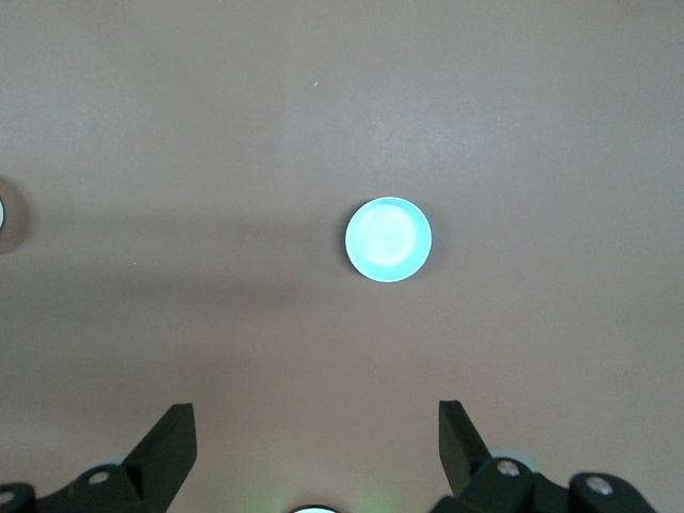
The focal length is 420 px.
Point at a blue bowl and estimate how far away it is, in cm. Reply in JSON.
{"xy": [388, 239], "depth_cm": 61.0}
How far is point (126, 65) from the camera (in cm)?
56.9
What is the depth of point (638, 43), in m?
0.562
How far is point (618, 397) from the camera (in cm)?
67.2
